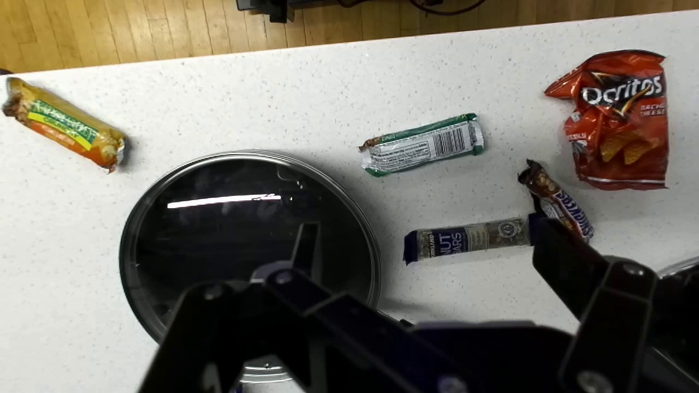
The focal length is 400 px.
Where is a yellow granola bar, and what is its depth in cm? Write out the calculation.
Position in the image: (66, 125)
Opposite edges: (53, 140), (73, 104)
Span in the image = sqrt((73 - 53)^2 + (140 - 104)^2) = 41 px
Actual span ≈ 4.3 cm
Distance from the camera = focal length * actual span / span in the image = 400 * 4.3 / 41 = 42.0 cm
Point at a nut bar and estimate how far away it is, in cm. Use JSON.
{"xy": [464, 239], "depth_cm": 46.1}
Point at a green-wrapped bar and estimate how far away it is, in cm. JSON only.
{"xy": [423, 145], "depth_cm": 42.2}
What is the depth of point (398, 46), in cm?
41.5
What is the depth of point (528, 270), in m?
0.500
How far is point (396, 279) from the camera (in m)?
0.504
